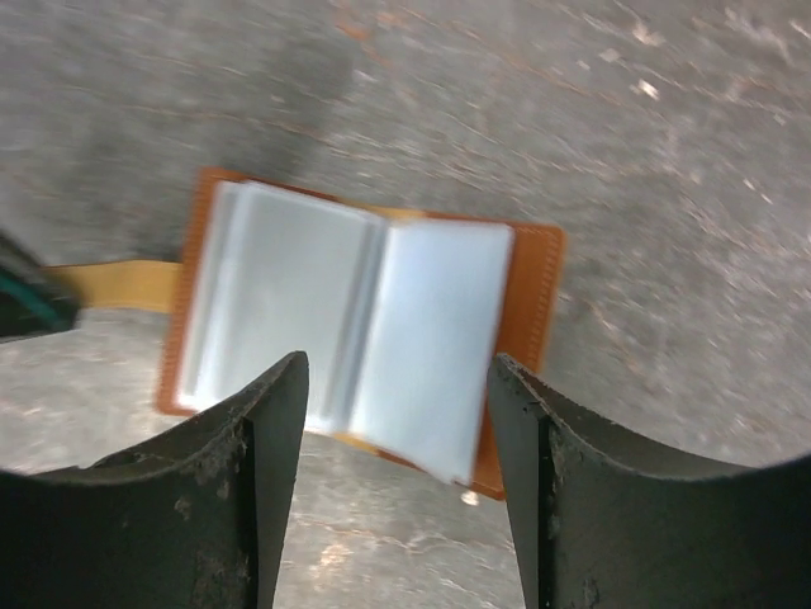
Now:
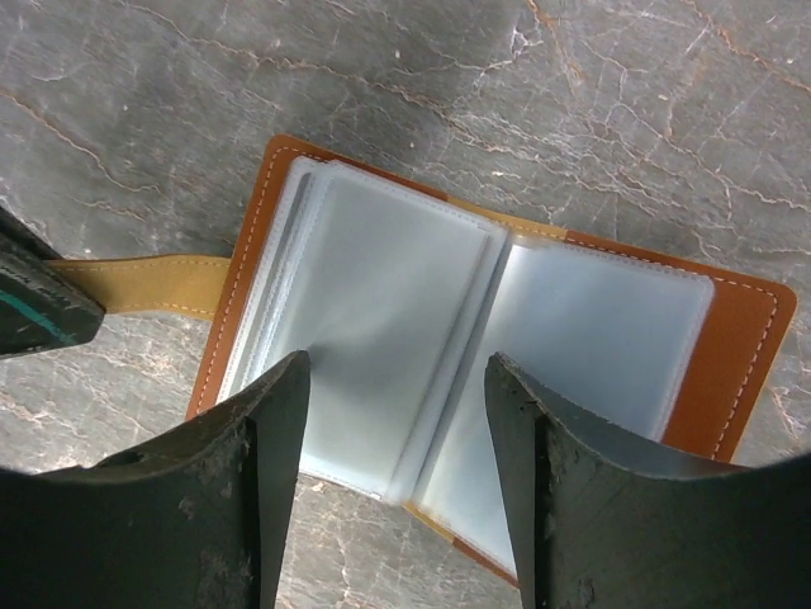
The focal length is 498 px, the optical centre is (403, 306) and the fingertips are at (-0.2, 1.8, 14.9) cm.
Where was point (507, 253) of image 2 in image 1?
[385, 234]
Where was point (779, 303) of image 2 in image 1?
[557, 239]
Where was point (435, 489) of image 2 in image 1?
[359, 417]
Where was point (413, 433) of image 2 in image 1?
[336, 379]
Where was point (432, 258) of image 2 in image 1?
[332, 245]
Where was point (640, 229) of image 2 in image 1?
[474, 200]
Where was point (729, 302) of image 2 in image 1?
[524, 244]
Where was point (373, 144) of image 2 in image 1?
[268, 165]
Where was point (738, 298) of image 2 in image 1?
[530, 240]
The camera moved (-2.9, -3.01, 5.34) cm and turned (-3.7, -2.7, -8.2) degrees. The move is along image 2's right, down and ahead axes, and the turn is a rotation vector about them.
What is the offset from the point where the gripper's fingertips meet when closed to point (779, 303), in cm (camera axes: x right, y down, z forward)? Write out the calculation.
Same point in image 1: (557, 239)
Lens distortion: small
Corrected for the turn = (557, 239) rotated by (3.7, 2.7, 8.2) degrees = (595, 230)
Shift in x = 595 - 779 = -184 px
Pixels from centre = 595 - 403 = 192 px
Depth = (focal length * move right - pixels from centre * move ahead) / shift = (498 * (-2.9) - 192 * 5.34) / (-184) = (-1444.2 - 1025.28) / (-184) = -2469.48 / (-184) = 13.4 cm
Right of the camera: about 10.3 cm
Down from the camera: about -0.1 cm
Offset = (right, down, depth) - fingertips = (10.3, -0.1, 13.4) - (-0.2, 1.8, 14.9) = (10.5, -1.9, -1.5) cm
Between the fingers? no
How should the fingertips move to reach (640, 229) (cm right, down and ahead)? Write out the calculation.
Same point in image 1: (474, 200)
Lens distortion: small
Corrected for the turn = (474, 200) rotated by (3.7, 2.7, 8.2) degrees = (516, 178)
Shift in x = 516 - 640 = -124 px
Pixels from centre = 516 - 403 = 113 px
Depth = (focal length * move right - pixels from centre * move ahead) / shift = (498 * (-2.9) - 113 * 5.34) / (-124) = (-1444.2 - 603.42) / (-124) = -2047.62 / (-124) = 16.5 cm
Right of the camera = (x - centre x) * depth / focal length = (640 - 403) * 16.5 / 498 = 7.9 cm
Down from the camera = (y - centre y) * depth / focal length = (229 - 306) * 16.5 / 498 = -2.6 cm
Offset = (right, down, depth) - fingertips = (7.9, -2.6, 16.5) - (-0.2, 1.8, 14.9) = (8.1, -4.4, 1.6) cm
Between the fingers? no
